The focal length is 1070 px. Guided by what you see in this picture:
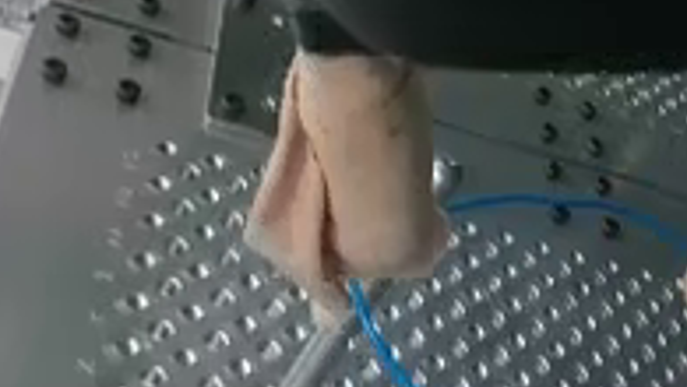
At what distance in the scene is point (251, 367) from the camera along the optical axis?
1.348 feet

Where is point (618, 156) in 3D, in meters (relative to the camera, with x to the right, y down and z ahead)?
(0.152, -0.020, 0.582)

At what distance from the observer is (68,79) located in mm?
471

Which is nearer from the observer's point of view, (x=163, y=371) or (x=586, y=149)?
(x=163, y=371)

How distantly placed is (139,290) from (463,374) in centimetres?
13.3

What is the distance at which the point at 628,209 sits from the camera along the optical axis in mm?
554

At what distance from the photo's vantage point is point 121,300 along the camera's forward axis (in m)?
0.410

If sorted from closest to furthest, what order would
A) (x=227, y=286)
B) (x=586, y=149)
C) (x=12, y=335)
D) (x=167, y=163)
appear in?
(x=12, y=335), (x=227, y=286), (x=167, y=163), (x=586, y=149)

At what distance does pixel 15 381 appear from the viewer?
37.6 centimetres

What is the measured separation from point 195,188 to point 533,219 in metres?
0.167

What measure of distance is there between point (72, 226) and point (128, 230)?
0.020 meters

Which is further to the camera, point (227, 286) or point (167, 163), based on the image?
point (167, 163)

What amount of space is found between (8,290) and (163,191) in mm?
76

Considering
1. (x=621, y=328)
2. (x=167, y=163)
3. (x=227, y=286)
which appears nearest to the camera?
(x=227, y=286)

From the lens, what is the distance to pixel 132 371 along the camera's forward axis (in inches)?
15.46

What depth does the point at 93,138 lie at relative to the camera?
45.4 centimetres

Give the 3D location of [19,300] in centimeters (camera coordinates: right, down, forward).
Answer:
(-11.0, 3.7, 39.5)

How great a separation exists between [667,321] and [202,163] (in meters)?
0.233

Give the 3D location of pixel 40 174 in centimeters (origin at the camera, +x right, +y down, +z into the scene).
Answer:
(-11.4, -0.8, 43.4)

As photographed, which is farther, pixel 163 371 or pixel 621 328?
pixel 621 328

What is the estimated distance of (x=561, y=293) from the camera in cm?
49.6

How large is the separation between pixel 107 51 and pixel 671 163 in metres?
0.311

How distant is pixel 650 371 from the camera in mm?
483
